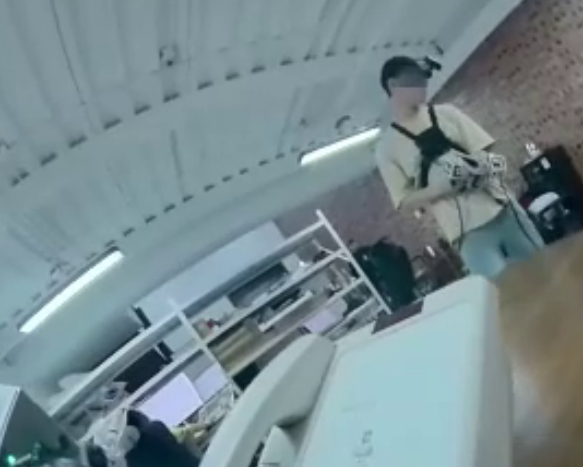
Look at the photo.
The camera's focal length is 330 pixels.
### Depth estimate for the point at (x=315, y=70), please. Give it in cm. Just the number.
303.2

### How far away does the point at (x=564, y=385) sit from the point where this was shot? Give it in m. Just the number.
0.164

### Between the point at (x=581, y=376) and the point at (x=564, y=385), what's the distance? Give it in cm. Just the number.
1.5

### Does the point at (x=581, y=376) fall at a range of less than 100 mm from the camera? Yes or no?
No.

